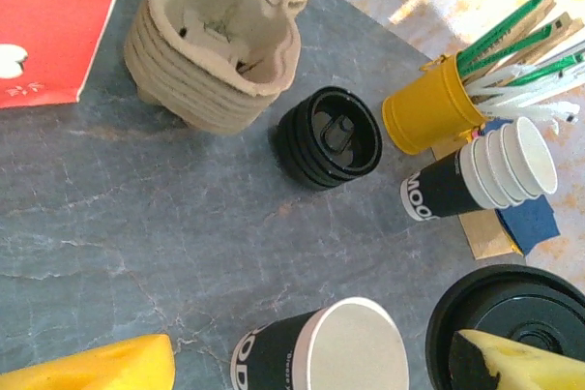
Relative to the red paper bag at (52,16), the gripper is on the right.
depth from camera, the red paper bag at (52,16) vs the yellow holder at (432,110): closer
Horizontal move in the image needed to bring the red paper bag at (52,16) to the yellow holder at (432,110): right.
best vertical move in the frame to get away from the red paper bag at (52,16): down
